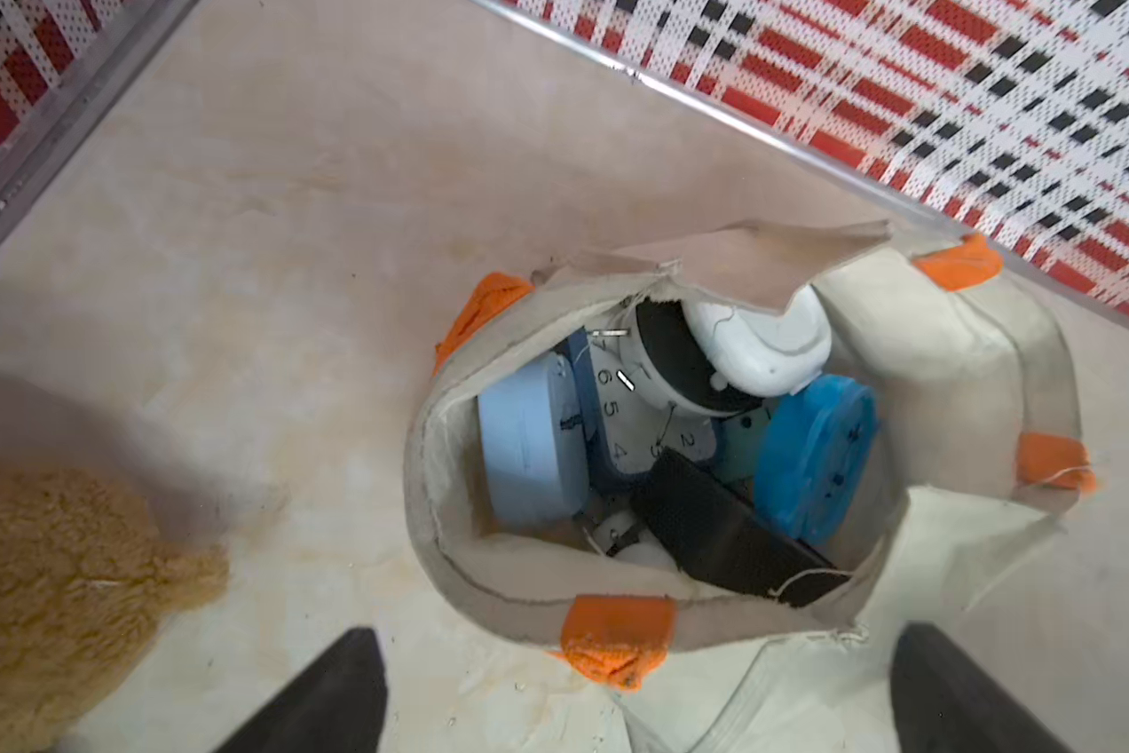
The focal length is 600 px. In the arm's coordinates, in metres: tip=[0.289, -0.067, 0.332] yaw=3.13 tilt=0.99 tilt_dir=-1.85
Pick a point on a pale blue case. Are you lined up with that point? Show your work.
Pale blue case: at (528, 442)
Where the gripper would land if it went straight down: (442, 650)
Gap right in the picture: about 0.022 m
Gap up in the picture: about 0.093 m
Picture right, in the arm's axes = (cos(yaw), sin(yaw)) = (cos(3.13), sin(3.13)) = (-1.000, 0.012)
Picture up, in the arm's axes = (-sin(yaw), cos(yaw)) = (-0.012, -1.000)
Move = gap right * picture right + gap up * picture up = 0.022 * (-1.000, 0.012) + 0.093 * (-0.012, -1.000) = (-0.023, -0.093) m
New position = tip + move = (0.289, -0.067) + (-0.023, -0.093) = (0.266, -0.160) m
Distance to move = sqrt((-0.023)^2 + (-0.093)^2) = 0.096 m
Lined up (within 0.02 m)? 0.096 >= 0.02, so no
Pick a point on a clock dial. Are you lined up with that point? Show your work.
Clock dial: at (620, 406)
Where the gripper would land if it went straight down: (442, 650)
Gap right in the picture: about 0.100 m
Gap up in the picture: about 0.145 m
Picture right, in the arm's axes = (cos(yaw), sin(yaw)) = (cos(3.13), sin(3.13)) = (-1.000, 0.012)
Picture up, in the arm's axes = (-sin(yaw), cos(yaw)) = (-0.012, -1.000)
Move = gap right * picture right + gap up * picture up = 0.100 * (-1.000, 0.012) + 0.145 * (-0.012, -1.000) = (-0.102, -0.144) m
New position = tip + move = (0.289, -0.067) + (-0.102, -0.144) = (0.187, -0.211) m
Distance to move = sqrt((-0.102)^2 + (-0.144)^2) = 0.176 m
Lined up (within 0.02 m)? 0.176 >= 0.02, so no
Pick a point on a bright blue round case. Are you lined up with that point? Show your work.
Bright blue round case: at (818, 461)
Where the gripper would land if it went straight down: (442, 650)
Gap right in the picture: about 0.195 m
Gap up in the picture: about 0.094 m
Picture right, in the arm's axes = (cos(yaw), sin(yaw)) = (cos(3.13), sin(3.13)) = (-1.000, 0.012)
Picture up, in the arm's axes = (-sin(yaw), cos(yaw)) = (-0.012, -1.000)
Move = gap right * picture right + gap up * picture up = 0.195 * (-1.000, 0.012) + 0.094 * (-0.012, -1.000) = (-0.196, -0.092) m
New position = tip + move = (0.289, -0.067) + (-0.196, -0.092) = (0.093, -0.159) m
Distance to move = sqrt((-0.196)^2 + (-0.092)^2) = 0.217 m
Lined up (within 0.02 m)? 0.217 >= 0.02, so no
